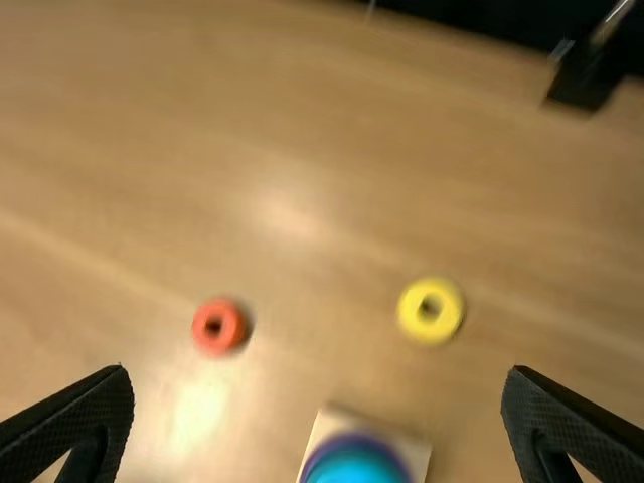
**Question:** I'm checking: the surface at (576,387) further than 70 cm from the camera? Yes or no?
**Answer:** No.

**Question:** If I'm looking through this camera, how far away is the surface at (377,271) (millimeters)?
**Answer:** 330 mm from the camera.

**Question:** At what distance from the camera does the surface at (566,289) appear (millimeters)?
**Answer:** It's roughly 308 mm from the lens.

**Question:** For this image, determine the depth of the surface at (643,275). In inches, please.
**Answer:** 12.0 in.

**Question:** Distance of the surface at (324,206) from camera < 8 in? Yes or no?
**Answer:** No.

